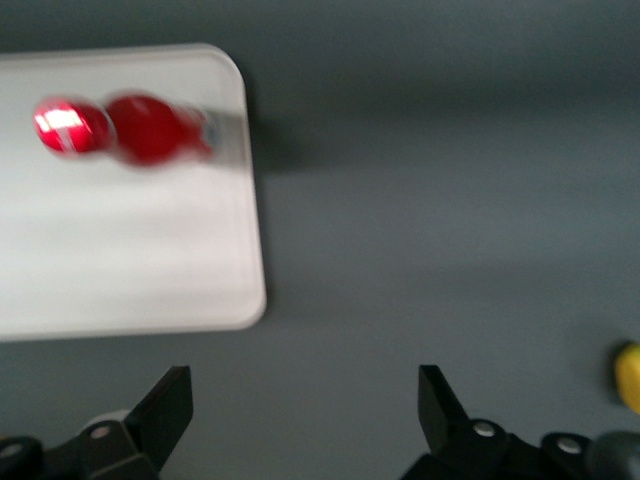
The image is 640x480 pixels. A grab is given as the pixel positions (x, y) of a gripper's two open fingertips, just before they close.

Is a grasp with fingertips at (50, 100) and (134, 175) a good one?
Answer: Yes

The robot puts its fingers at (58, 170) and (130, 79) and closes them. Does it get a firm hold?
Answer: Yes

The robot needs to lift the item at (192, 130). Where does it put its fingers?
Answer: [[114, 85], [120, 177]]

